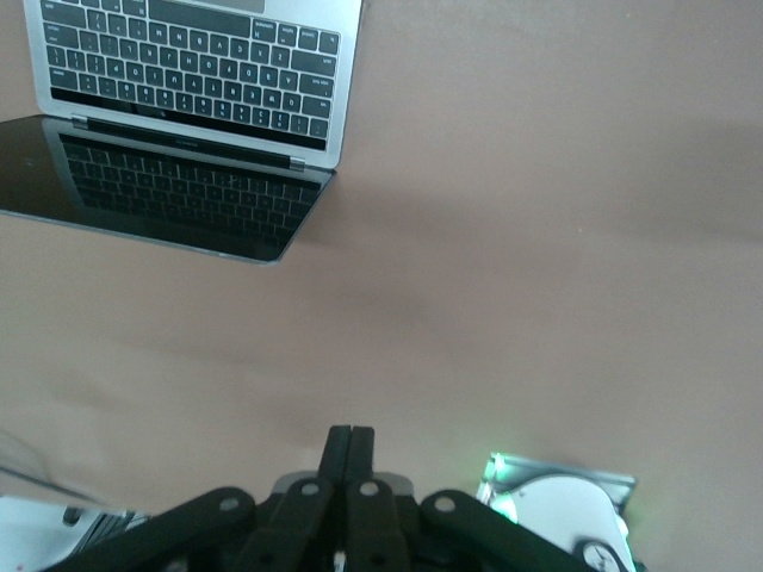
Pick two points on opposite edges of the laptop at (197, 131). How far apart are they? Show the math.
Actual span ≈ 27.9 cm
Endpoints: (43, 131), (342, 131)
Span in pixels = 342 - 43 = 299 px
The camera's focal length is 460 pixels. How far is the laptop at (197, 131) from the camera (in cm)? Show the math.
Depth = focal length × actual span / span in pixels = 460 × 27.9 / 299 = 42.9 cm
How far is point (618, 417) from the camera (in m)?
0.564
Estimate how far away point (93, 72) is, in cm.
43.7
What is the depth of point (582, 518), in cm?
55.1
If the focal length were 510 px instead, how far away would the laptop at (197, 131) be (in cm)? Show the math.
Depth = focal length × actual span / span in pixels = 510 × 27.9 / 299 = 47.6 cm
